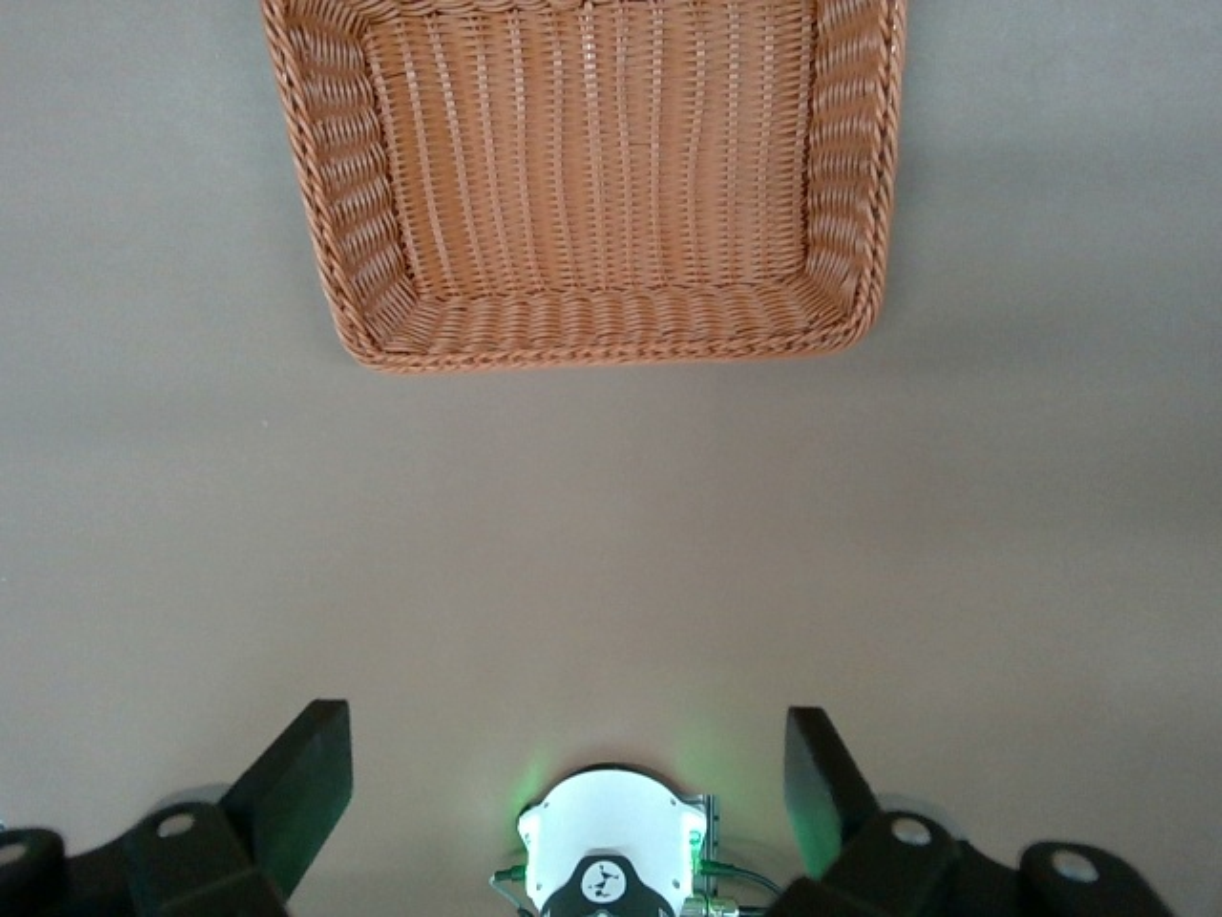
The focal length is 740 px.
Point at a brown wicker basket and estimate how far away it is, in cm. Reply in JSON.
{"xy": [545, 182], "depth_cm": 48.4}
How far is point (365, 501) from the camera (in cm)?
59.7
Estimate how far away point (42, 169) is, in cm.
49.2
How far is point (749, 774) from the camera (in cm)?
71.7
